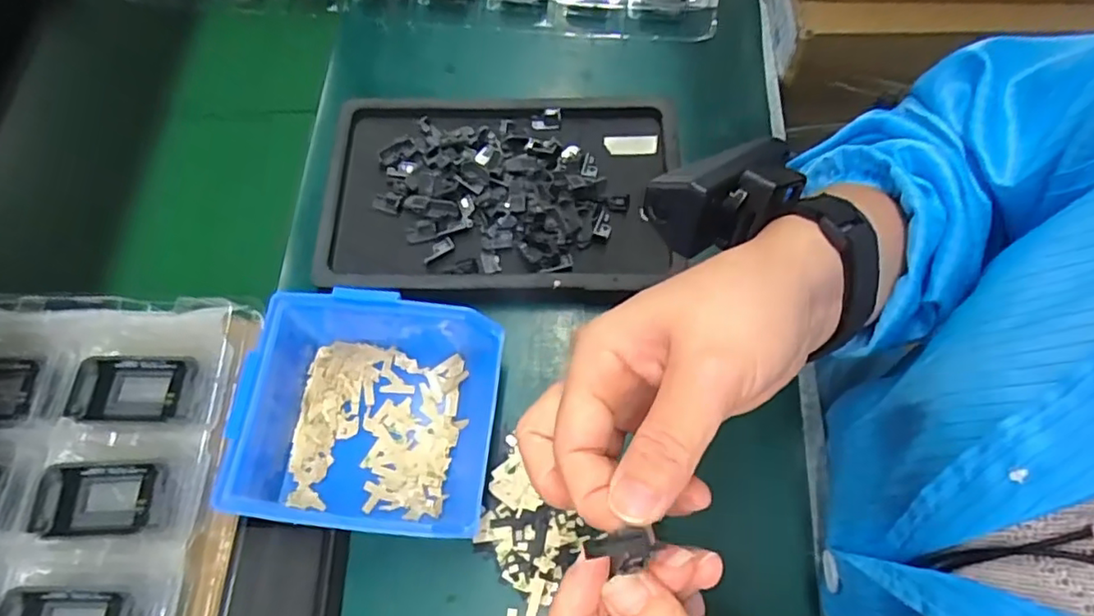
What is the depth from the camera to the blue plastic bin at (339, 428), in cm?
35.3
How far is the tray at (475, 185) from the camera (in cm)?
42.1
